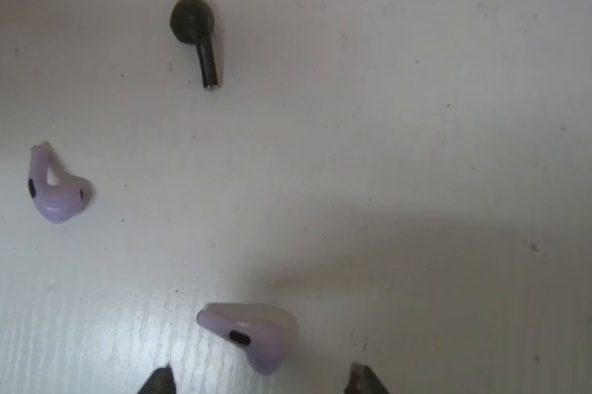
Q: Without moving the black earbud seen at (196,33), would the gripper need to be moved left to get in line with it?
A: yes
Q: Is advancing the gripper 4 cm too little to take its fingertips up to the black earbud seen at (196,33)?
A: yes
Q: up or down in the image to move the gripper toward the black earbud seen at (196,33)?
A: up
